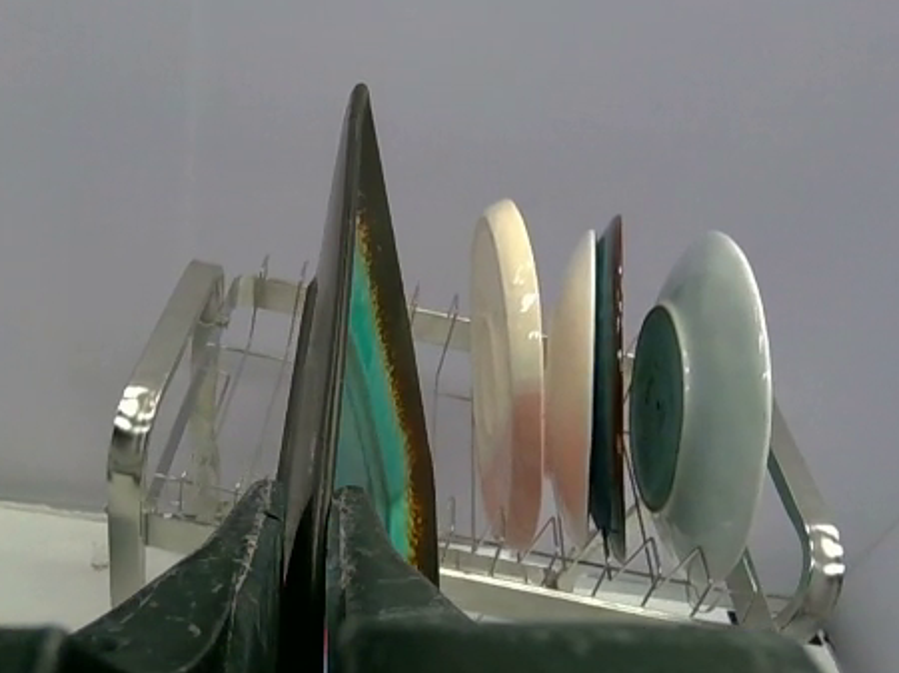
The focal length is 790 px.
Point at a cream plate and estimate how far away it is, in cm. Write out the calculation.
Position in the image: (504, 296)
Edges: (502, 200), (512, 546)
Span in the image = sqrt((512 - 502)^2 + (546 - 200)^2) = 346 px
Actual span: about 18.8 cm
Depth = focal length * actual span / span in the image = 790 * 18.8 / 346 = 42.9 cm
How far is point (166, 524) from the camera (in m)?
0.427
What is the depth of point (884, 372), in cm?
74.3
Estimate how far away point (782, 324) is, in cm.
71.2
